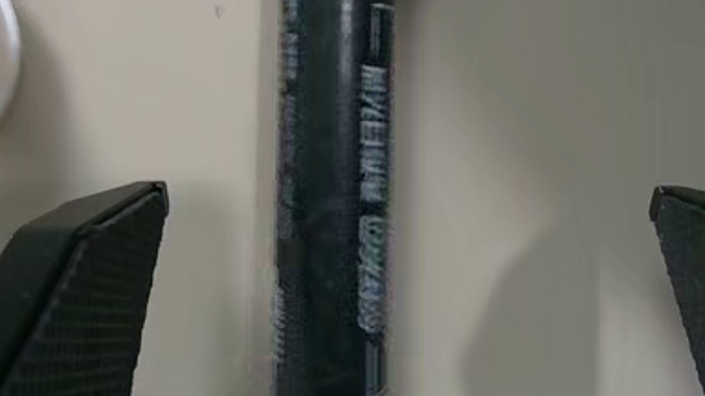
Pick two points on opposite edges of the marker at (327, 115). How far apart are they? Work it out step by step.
Real size ≈ 1.7 cm
Opposite edges: (277, 113), (391, 118)
Size in the image = √((391 − 277)² + (118 − 113)²) = 114 px
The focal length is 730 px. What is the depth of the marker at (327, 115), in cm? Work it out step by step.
Depth = focal length × real size ÷ size in the image = 730 × 1.7 ÷ 114 = 10.9 cm
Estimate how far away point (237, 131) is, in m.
0.120
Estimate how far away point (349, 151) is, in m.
0.106
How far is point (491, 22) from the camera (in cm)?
12.0
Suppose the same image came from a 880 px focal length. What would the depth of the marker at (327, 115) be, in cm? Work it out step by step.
Depth = focal length × real size ÷ size in the image = 880 × 1.7 ÷ 114 = 13.1 cm
